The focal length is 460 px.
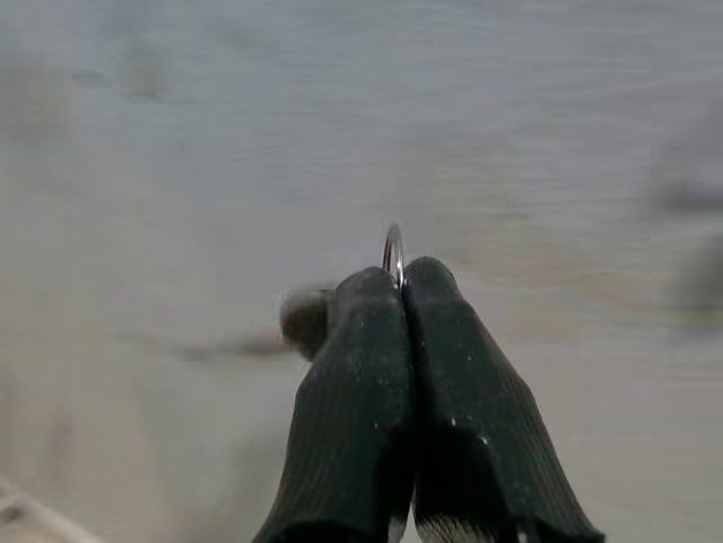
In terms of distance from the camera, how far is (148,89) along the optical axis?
216 millimetres

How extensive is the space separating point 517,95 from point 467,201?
0.041 metres

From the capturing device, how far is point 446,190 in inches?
6.71

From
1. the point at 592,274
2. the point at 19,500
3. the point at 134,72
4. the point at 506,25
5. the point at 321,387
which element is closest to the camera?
the point at 321,387

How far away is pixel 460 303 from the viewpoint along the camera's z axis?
76mm

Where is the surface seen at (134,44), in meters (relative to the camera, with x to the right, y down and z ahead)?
(-0.104, -0.101, 0.206)

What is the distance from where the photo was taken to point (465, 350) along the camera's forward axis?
0.065m

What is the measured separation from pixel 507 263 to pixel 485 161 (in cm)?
4.0

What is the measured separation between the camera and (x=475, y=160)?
16.0cm

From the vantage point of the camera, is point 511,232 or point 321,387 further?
point 511,232

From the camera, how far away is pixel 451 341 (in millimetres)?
67

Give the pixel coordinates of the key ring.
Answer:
(391, 251)

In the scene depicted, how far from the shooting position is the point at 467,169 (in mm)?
163

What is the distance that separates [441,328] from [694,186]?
11.1 cm

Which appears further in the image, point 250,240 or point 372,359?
point 250,240

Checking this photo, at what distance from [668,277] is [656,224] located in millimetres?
20

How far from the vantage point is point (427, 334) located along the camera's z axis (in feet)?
0.226

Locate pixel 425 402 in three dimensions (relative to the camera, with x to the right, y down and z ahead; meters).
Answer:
(0.008, 0.018, 0.061)
